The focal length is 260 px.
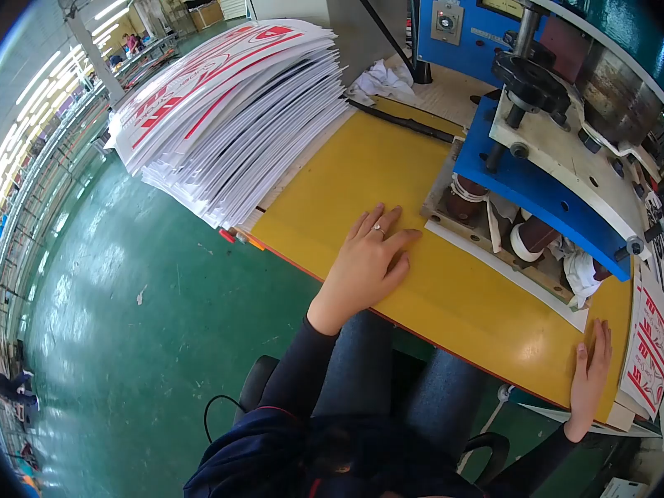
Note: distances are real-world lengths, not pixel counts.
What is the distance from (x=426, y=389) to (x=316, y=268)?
0.356 meters

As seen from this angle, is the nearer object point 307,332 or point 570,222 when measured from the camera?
point 570,222

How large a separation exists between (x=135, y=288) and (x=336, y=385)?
1.536 meters

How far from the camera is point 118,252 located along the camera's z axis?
4.712ft

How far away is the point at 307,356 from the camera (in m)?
0.327

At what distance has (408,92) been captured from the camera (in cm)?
47.0

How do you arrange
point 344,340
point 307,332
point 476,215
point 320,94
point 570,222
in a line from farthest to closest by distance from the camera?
point 344,340 > point 320,94 > point 307,332 > point 476,215 > point 570,222

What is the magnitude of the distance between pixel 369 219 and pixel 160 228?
1661 mm

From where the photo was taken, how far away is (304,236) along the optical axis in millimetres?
359

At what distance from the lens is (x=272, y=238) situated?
0.363m

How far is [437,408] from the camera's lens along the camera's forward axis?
1.323 feet

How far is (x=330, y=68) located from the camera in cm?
34.8

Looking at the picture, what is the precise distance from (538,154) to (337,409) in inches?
20.38

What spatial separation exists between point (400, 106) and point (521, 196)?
13.76 inches

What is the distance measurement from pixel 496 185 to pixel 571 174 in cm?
8.0

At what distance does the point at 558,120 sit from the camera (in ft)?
0.489

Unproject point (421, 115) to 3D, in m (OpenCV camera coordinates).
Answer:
(0.170, -0.260, 0.422)

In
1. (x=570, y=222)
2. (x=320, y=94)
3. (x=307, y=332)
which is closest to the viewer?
(x=570, y=222)

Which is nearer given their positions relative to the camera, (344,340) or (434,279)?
(434,279)

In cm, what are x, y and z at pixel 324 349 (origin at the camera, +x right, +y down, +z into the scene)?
(-1.1, 13.8, 33.2)

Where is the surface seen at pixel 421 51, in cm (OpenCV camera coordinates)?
(17.3, -39.7, 36.9)

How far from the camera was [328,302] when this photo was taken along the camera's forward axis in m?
0.290

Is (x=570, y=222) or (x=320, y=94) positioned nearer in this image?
(x=570, y=222)
